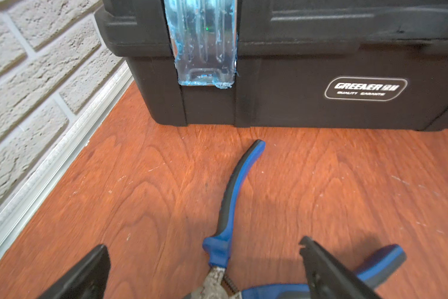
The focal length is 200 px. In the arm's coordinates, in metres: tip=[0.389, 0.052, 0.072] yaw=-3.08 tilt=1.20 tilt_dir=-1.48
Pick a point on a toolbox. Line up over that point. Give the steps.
Toolbox: pixel (328, 44)
Going straight down, the gripper lands at: (215, 269)
Error right in the image ≈ 0.081 m
Error up in the image ≈ 0.101 m
Image right, in the arm's axes = (cos(yaw), sin(yaw)) = (cos(-3.08), sin(-3.08)) = (-0.998, -0.062)
Image up, in the arm's axes = (-sin(yaw), cos(yaw)) = (0.062, -0.998)
Move = error right * image right + error up * image up = 0.081 * (-0.998, -0.062) + 0.101 * (0.062, -0.998) = (-0.075, -0.106) m
Target = tip + move = (0.389, 0.052) + (-0.075, -0.106) = (0.314, -0.054) m
Distance to move = sqrt((-0.075)^2 + (-0.106)^2) = 0.130 m
Lined up before the move (within 0.02 m)? 0.130 >= 0.02, so no
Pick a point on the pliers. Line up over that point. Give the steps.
Pliers: pixel (230, 198)
Going straight down, the gripper lands at: (215, 269)
Error right in the image ≈ 0.014 m
Error up in the image ≈ 0.046 m
Image right, in the arm's axes = (cos(yaw), sin(yaw)) = (cos(-3.08), sin(-3.08)) = (-0.998, -0.062)
Image up, in the arm's axes = (-sin(yaw), cos(yaw)) = (0.062, -0.998)
Move = error right * image right + error up * image up = 0.014 * (-0.998, -0.062) + 0.046 * (0.062, -0.998) = (-0.011, -0.047) m
Target = tip + move = (0.389, 0.052) + (-0.011, -0.047) = (0.378, 0.005) m
Distance to move = sqrt((-0.011)^2 + (-0.047)^2) = 0.048 m
Lined up before the move (within 0.02 m)? 0.048 >= 0.02, so no
